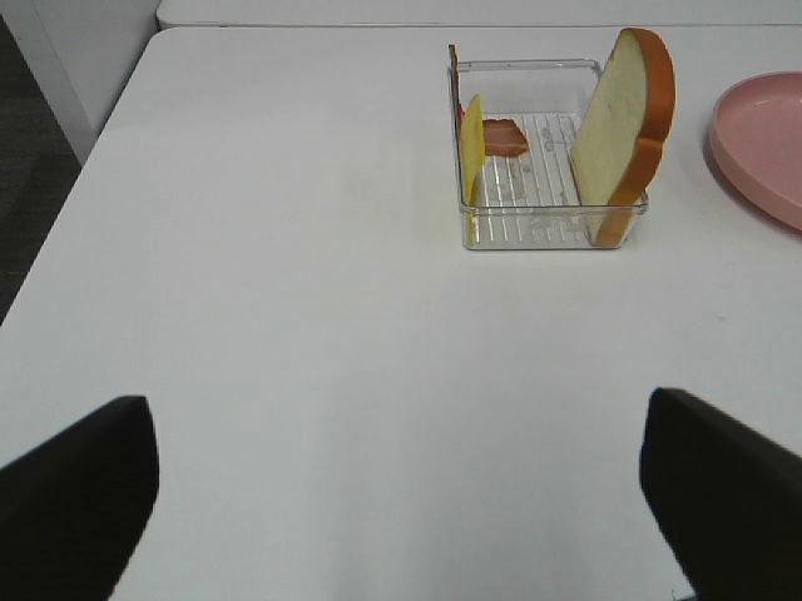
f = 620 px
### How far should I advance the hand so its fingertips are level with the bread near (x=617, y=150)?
33.5 centimeters

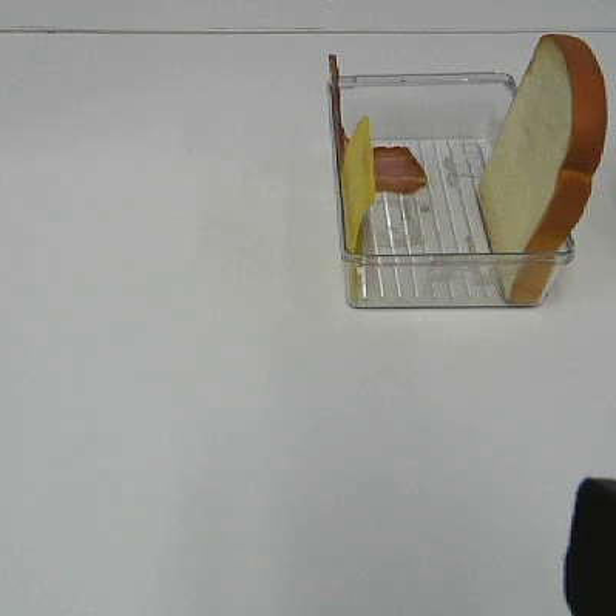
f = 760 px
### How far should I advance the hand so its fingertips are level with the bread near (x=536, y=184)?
33.6 centimeters

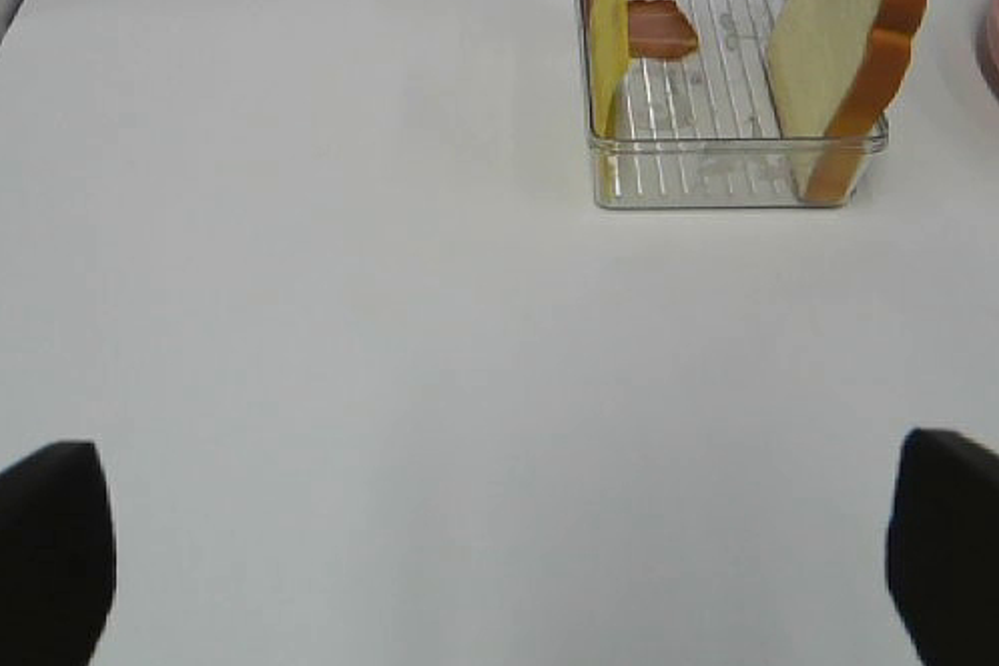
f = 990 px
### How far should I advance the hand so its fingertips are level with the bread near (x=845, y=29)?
33.6 centimeters

